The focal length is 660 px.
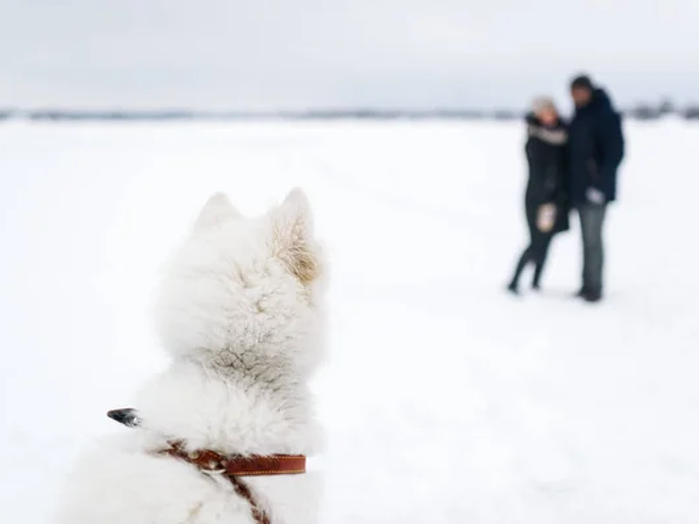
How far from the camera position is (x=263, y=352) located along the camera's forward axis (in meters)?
2.11

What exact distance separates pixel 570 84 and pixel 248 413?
6916mm

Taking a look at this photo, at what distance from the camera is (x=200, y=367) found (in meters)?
2.07

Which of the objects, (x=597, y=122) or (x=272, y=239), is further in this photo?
(x=597, y=122)

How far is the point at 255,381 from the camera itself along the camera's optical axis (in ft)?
7.03

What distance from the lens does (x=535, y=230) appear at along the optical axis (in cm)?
826

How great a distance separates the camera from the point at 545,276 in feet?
32.3

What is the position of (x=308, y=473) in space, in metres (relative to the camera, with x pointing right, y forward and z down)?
(-0.14, 2.22, 0.71)

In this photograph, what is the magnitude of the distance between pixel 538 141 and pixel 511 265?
299cm

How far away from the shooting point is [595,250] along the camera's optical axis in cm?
796

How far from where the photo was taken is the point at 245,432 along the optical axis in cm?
200

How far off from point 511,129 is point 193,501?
53462mm

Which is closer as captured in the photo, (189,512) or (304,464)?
(189,512)

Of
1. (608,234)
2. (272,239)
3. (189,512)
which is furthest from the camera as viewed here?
(608,234)

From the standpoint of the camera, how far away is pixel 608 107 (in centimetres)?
766

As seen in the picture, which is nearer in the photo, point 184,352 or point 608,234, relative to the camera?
point 184,352

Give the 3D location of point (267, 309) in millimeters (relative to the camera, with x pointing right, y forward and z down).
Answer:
(-258, 2078, 148)

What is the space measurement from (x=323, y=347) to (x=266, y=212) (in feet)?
1.66

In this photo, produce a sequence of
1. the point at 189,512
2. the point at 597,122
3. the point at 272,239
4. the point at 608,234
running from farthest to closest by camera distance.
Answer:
the point at 608,234, the point at 597,122, the point at 272,239, the point at 189,512

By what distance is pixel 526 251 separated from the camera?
329 inches

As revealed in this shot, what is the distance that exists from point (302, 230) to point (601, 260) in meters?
6.65

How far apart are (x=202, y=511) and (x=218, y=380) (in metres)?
0.40

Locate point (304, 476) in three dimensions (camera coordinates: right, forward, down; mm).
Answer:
(-149, 2177, 704)
